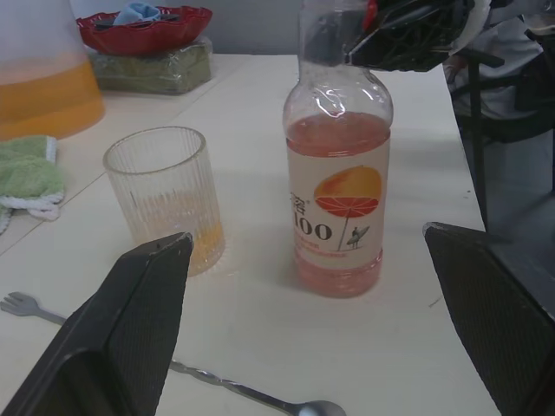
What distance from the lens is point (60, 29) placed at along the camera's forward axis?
0.43 m

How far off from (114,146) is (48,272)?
0.416 feet

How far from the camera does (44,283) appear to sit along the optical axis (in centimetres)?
26.2

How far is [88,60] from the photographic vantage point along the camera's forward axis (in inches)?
18.84

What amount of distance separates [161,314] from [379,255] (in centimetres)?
17.8

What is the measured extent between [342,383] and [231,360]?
6.5 cm

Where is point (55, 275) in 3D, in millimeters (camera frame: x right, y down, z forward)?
(-175, 53, 269)

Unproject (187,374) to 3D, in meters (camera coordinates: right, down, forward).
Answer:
(-0.052, 0.097, 0.197)

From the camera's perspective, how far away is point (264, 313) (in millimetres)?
227

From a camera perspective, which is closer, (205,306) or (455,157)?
(205,306)

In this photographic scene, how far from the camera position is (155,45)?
0.53 meters

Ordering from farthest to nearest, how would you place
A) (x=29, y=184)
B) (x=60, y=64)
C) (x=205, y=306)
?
(x=60, y=64) > (x=29, y=184) > (x=205, y=306)

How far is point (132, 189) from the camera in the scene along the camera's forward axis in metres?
0.21

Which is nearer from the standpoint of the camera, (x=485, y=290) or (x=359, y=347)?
(x=485, y=290)

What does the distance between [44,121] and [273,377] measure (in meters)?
0.44

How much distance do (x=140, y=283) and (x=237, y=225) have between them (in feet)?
0.78

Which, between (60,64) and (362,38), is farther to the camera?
(60,64)

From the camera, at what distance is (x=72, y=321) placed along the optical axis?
0.06m

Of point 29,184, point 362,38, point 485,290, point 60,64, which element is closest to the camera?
point 485,290

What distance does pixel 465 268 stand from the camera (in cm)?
7.9

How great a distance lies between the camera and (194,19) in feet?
1.80

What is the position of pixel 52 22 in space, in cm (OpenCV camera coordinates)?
(-27.6, -22.9, 41.6)

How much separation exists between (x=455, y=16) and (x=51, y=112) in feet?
1.54
